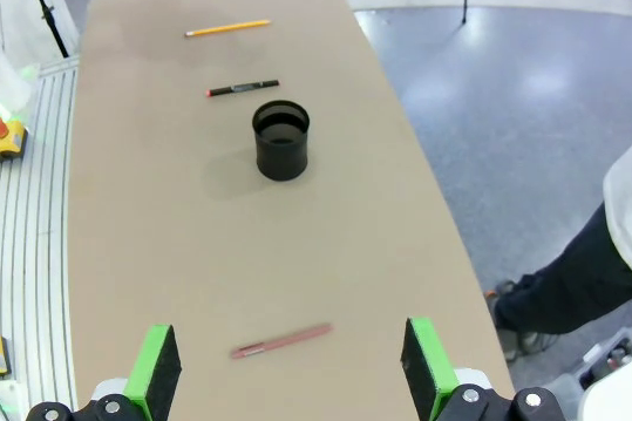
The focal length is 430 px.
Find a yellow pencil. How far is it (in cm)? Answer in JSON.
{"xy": [253, 24], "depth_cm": 83.6}
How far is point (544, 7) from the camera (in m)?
2.428
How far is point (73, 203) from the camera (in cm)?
65.1
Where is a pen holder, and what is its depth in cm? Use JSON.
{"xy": [279, 121], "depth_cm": 62.8}
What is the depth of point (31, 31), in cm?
165.2
